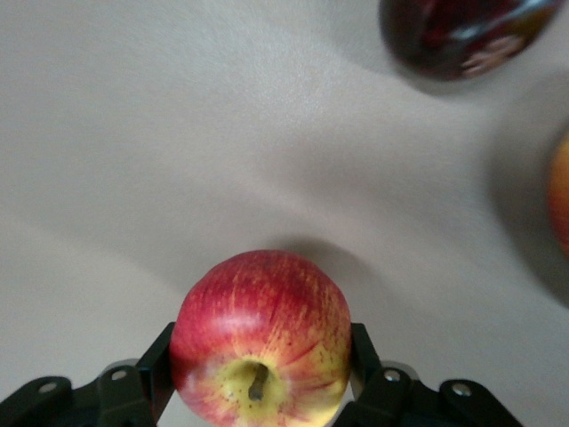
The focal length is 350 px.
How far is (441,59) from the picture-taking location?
12.3 centimetres

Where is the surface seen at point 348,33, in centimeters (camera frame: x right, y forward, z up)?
(2.9, 16.3, 8.8)

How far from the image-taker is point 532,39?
0.12 m

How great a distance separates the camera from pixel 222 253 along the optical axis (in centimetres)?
20.5

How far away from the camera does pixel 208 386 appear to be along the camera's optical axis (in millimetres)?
124

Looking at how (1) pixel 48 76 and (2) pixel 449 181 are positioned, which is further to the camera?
(1) pixel 48 76

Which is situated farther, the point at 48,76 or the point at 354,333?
the point at 48,76

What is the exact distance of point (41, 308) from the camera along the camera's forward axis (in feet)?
0.80

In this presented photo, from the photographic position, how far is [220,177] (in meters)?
0.19

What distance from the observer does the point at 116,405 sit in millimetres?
90

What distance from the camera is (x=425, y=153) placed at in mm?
170

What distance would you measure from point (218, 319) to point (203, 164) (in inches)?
3.98

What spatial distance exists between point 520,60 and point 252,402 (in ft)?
0.60

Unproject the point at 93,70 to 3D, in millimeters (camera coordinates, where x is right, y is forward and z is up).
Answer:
(-109, 192, 82)

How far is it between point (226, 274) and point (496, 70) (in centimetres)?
15.0

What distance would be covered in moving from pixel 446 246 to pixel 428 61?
95 millimetres

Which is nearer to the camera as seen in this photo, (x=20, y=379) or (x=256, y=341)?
(x=256, y=341)

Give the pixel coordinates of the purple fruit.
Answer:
[461, 32]
